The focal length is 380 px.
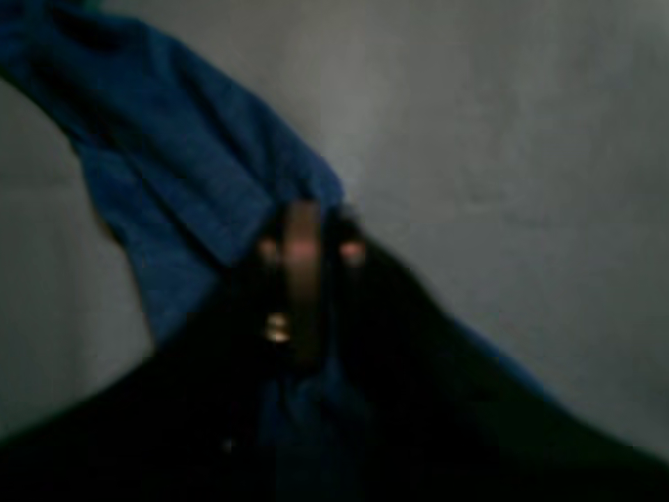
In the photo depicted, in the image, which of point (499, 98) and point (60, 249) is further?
point (60, 249)

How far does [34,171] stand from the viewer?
16.0 centimetres

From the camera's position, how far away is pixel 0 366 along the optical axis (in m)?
0.142

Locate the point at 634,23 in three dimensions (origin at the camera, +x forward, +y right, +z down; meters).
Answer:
(0.088, 0.068, -0.052)

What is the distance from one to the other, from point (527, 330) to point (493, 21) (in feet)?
0.255

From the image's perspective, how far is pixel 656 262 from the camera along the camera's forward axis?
0.254 ft

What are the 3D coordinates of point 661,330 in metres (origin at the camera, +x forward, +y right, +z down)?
(0.075, 0.063, 0.015)

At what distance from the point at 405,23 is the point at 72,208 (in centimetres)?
13.9

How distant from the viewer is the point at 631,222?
80mm

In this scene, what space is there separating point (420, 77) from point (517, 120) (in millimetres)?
28

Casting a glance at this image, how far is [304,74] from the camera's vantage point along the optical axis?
0.384 feet

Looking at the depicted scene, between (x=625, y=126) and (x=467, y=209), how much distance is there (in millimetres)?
37

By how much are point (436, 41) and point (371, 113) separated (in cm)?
2.6

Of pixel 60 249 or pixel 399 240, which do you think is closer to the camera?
pixel 399 240

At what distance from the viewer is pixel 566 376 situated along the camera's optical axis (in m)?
0.078

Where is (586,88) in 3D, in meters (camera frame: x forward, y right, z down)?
(0.089, 0.057, -0.037)

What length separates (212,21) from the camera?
0.136 metres

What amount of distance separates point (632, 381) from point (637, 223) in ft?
0.103

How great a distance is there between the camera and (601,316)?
7.8 centimetres

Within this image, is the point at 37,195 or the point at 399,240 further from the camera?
the point at 37,195

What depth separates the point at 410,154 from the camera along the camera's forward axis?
100 mm
